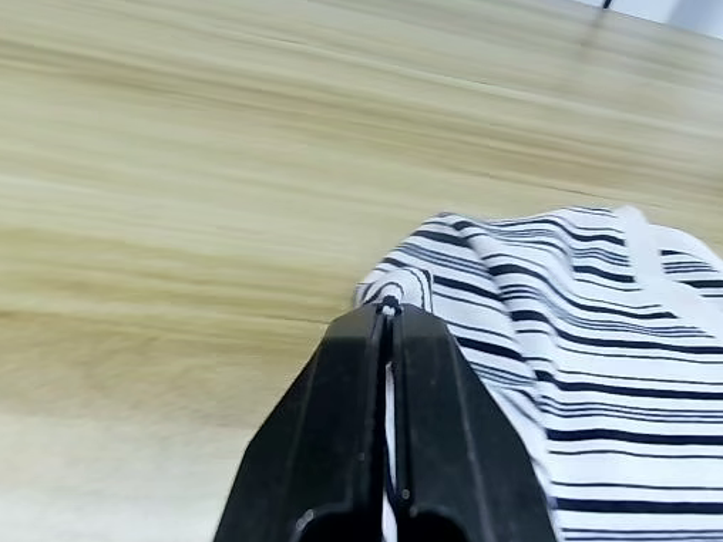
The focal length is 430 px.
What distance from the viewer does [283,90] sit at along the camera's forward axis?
0.26 m

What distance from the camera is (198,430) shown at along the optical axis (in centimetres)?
11.8

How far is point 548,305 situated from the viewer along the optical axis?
151 mm

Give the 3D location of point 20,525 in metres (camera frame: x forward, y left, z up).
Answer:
(0.097, 0.074, -0.056)

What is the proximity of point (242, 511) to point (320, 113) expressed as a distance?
0.744 feet

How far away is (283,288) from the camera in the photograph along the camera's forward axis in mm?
156

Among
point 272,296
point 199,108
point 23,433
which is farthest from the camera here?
point 199,108

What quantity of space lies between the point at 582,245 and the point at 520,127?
127 millimetres

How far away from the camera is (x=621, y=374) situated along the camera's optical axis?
13.8cm

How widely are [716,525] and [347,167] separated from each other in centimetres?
19.4

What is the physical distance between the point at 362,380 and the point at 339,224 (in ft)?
0.41

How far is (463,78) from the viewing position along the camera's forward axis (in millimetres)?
315

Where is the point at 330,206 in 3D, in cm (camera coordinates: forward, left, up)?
(19.2, 1.3, 2.8)

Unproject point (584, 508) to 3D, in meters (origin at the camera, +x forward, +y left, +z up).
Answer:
(0.108, -0.060, -0.064)

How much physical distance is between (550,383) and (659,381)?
1.70 inches

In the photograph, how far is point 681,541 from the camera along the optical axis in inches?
4.09

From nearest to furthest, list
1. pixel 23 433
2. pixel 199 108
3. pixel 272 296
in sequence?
1. pixel 23 433
2. pixel 272 296
3. pixel 199 108

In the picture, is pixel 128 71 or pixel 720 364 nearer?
pixel 720 364

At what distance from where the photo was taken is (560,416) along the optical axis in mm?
124

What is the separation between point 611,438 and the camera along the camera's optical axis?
0.12 meters

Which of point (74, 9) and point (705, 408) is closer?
point (705, 408)

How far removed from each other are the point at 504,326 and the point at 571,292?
39 millimetres
